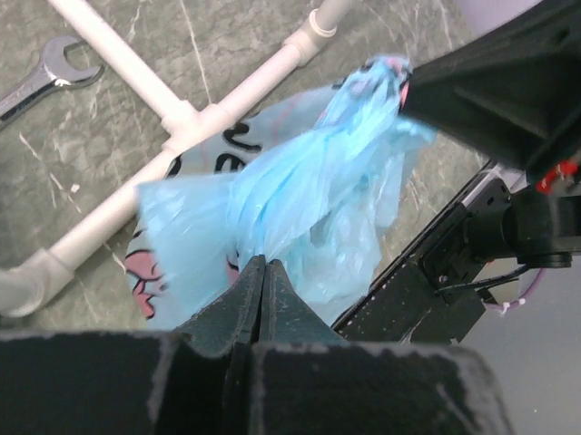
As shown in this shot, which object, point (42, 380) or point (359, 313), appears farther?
point (359, 313)

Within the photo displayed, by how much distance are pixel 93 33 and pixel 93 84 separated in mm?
43

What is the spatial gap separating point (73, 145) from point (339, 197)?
10.69 inches

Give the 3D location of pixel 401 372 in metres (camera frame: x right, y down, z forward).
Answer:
(0.009, 0.013, 0.032)

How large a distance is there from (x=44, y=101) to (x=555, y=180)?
14.98 inches

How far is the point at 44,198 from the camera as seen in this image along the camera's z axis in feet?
1.058

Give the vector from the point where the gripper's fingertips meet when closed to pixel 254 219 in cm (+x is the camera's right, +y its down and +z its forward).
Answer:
(-0.6, -1.8, 0.8)

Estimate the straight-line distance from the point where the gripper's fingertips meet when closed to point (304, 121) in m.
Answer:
0.101

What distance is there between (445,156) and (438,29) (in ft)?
0.639

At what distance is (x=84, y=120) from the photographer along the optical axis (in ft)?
1.137

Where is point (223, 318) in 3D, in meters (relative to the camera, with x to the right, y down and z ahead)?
(-0.015, 0.022, 0.086)

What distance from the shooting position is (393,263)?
1.515ft

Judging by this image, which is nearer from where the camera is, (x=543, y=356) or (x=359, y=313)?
(x=359, y=313)

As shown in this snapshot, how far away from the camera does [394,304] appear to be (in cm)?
45.0

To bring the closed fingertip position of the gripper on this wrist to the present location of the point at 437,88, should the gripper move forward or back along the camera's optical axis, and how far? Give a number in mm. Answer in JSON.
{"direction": "forward", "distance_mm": 43}

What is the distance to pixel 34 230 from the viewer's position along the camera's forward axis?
0.315 metres

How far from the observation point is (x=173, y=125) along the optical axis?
1.157ft

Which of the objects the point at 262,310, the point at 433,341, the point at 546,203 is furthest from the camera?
the point at 433,341

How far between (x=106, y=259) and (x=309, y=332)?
0.303 m

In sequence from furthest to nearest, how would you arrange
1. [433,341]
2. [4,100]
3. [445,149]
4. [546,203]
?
[445,149] > [433,341] > [546,203] > [4,100]

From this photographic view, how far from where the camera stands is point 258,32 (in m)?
0.439

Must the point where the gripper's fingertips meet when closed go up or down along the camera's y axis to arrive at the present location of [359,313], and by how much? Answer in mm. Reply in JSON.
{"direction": "down", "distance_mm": 87}

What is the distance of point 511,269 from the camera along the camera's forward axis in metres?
0.524

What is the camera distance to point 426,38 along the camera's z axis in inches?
21.83

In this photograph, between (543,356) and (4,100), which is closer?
(4,100)

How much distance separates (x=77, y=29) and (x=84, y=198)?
14.9cm

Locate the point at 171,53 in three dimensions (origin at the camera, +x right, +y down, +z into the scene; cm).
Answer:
(-12.0, -16.6, 39.1)
